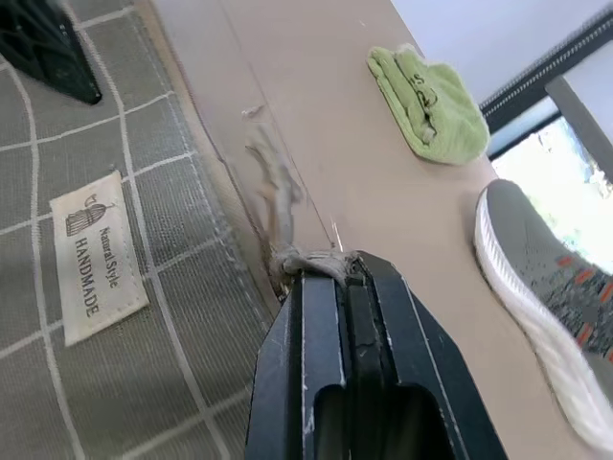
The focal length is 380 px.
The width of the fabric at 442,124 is 0.084 m.
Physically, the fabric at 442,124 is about 0.138 m in length.
